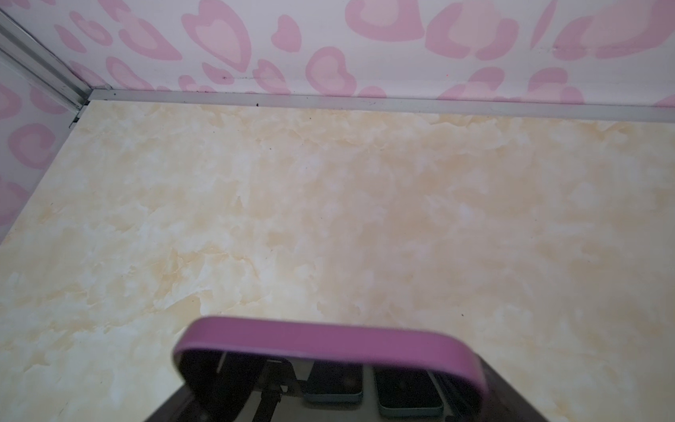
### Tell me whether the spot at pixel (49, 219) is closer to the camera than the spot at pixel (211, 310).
nope

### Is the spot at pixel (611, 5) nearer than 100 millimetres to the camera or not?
nope

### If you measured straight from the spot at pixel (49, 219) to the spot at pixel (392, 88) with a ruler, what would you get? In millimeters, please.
about 416 millimetres

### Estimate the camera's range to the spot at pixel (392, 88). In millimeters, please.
about 301 millimetres

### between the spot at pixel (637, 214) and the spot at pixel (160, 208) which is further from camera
the spot at pixel (160, 208)

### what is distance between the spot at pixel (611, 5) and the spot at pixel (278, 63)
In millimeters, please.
about 292 millimetres

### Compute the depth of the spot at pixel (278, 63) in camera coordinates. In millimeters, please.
about 308 millimetres

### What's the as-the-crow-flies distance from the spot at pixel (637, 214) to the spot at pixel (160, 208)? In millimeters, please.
about 431 millimetres

